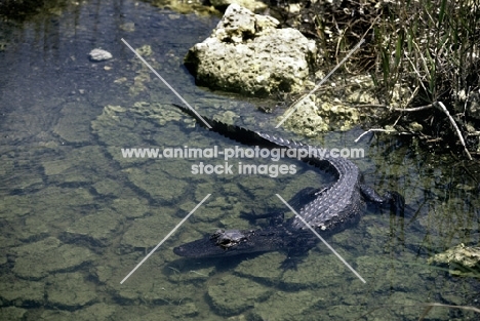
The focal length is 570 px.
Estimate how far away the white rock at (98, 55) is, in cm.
735.9
